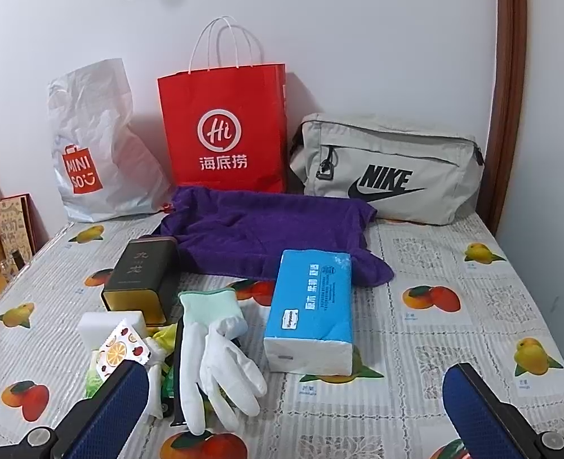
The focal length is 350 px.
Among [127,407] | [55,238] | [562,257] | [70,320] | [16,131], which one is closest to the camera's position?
[127,407]

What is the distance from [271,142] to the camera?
64.8 cm

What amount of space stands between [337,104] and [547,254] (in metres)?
0.545

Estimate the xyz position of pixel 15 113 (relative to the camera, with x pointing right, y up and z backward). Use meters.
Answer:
(-0.761, 0.354, -0.737)

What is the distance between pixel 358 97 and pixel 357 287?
445mm

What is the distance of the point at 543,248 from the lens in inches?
22.04

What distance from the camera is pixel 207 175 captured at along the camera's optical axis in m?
0.689

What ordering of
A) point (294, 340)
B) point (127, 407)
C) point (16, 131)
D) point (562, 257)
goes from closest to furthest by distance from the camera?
point (127, 407) < point (294, 340) < point (562, 257) < point (16, 131)

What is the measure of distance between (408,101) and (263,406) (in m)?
0.672

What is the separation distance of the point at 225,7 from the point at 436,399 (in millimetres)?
778

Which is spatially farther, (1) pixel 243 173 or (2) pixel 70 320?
(1) pixel 243 173

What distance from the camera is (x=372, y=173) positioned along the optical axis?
1.992ft

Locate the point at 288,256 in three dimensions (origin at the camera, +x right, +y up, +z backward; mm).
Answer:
(8, -34, -443)

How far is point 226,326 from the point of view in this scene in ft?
1.109

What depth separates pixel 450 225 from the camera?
2.037 ft

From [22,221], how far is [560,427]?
1.273 meters

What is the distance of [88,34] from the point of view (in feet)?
2.120

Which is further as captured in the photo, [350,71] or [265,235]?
[350,71]

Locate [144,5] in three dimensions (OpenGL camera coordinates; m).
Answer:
(-0.310, 0.511, -0.619)

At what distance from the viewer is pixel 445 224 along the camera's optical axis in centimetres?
62.1

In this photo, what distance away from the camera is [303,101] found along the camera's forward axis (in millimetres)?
719

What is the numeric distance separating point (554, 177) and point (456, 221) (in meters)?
0.233

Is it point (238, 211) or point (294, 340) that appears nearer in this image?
point (294, 340)
